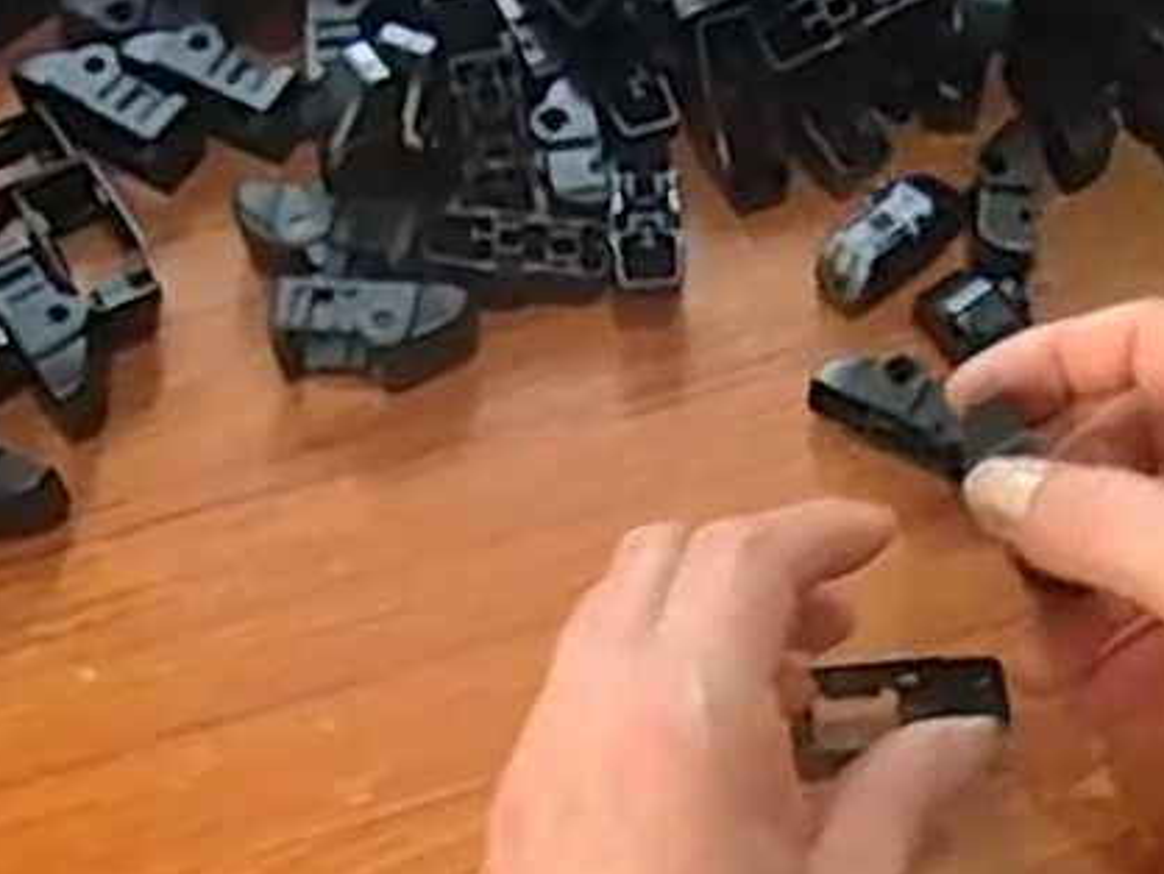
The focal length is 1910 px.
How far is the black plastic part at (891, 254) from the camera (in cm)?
50.4
